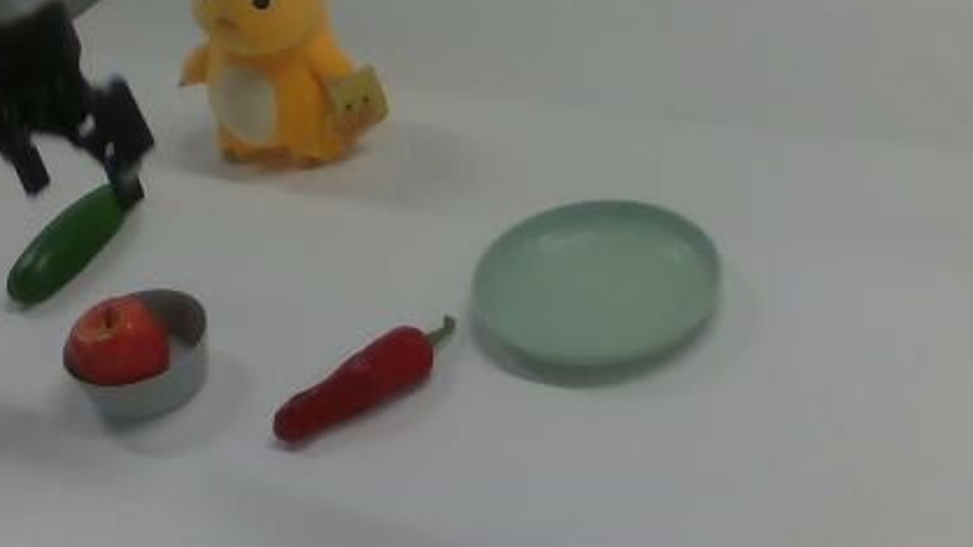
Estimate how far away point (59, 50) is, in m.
0.944
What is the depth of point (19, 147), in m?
1.036
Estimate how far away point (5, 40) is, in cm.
92.0
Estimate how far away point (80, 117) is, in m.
0.971
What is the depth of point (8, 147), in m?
1.025
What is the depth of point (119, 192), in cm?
99.4
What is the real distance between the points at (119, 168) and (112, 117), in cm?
4.9
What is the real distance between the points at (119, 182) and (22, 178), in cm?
9.5
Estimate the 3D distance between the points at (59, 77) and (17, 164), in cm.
11.5
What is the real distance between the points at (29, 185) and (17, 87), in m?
0.128
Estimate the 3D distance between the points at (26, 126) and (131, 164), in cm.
9.1
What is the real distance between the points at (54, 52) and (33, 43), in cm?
1.7
